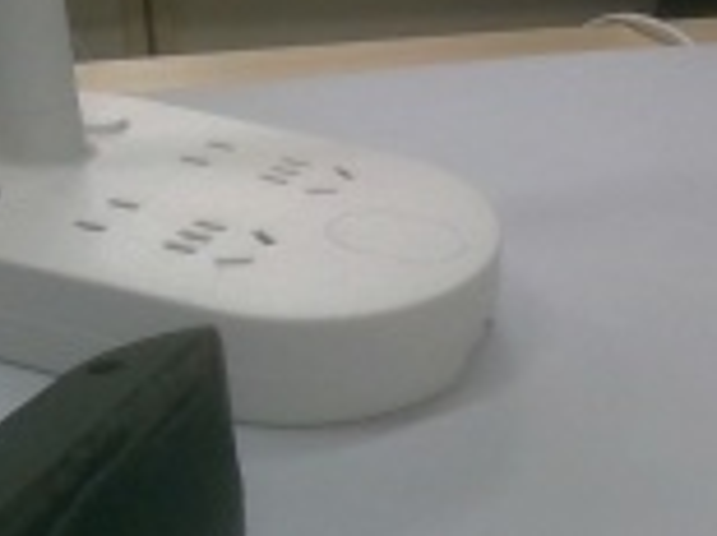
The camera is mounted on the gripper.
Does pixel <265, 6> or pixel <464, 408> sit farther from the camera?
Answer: pixel <265, 6>
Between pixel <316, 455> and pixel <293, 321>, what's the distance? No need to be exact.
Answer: about 3 cm
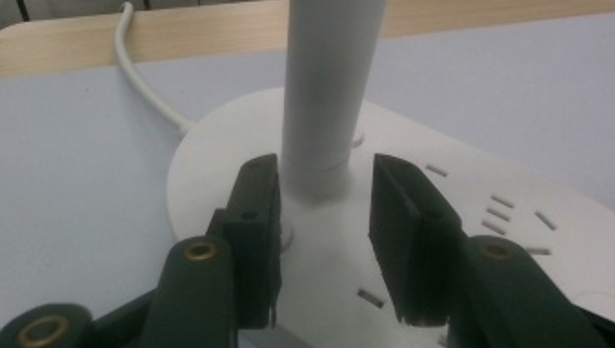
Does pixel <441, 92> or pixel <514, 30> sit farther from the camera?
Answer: pixel <514, 30>
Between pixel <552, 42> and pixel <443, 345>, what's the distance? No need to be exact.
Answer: about 24 cm
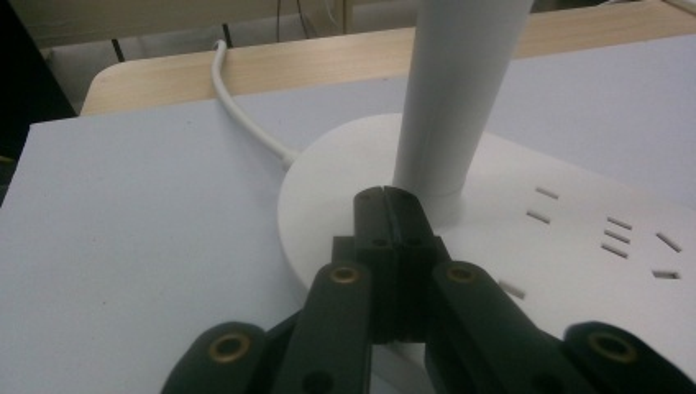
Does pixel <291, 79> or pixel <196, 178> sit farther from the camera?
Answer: pixel <291, 79>
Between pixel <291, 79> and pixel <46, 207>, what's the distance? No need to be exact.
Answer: about 17 cm
